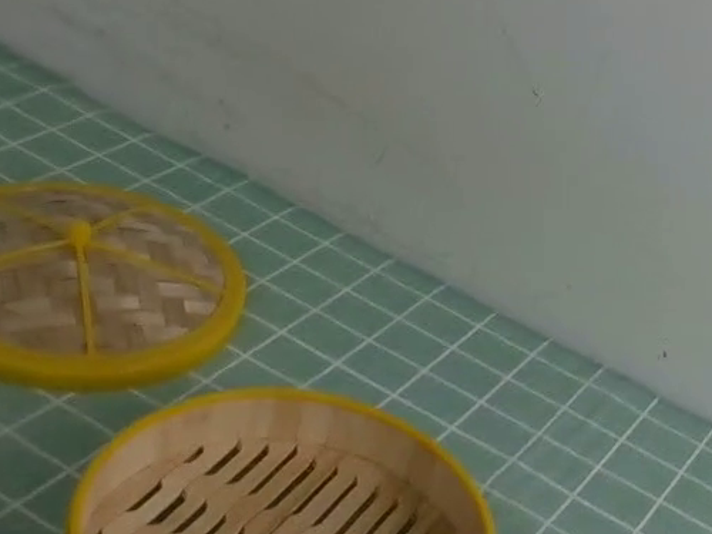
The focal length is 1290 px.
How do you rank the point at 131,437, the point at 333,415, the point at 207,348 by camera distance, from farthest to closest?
the point at 207,348, the point at 333,415, the point at 131,437

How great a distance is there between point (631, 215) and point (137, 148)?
43.6 cm

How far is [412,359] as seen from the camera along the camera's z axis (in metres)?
0.94

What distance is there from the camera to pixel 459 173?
3.264 feet

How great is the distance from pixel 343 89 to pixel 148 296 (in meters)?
0.24

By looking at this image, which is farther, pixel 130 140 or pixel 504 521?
pixel 130 140

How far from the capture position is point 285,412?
2.598ft

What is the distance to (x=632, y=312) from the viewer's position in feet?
3.10

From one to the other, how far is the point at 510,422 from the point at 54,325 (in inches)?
12.16

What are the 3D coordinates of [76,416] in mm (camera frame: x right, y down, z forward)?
(-172, 94, 836)

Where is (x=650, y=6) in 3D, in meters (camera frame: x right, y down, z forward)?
(0.193, -0.173, 0.845)

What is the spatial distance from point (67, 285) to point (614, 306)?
38.5cm

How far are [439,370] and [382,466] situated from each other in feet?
0.53

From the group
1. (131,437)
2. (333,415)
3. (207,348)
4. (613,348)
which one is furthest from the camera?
(613,348)

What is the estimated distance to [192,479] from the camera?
767mm

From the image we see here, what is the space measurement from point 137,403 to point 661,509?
351mm

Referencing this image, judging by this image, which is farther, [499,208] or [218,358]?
[499,208]

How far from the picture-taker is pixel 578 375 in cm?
96.1

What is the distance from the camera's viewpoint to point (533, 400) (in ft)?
3.03

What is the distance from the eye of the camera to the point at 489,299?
1022 millimetres

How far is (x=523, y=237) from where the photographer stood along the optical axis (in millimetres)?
980

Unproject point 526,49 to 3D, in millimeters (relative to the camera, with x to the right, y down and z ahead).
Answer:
(120, -155, 917)

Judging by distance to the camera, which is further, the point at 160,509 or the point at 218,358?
the point at 218,358
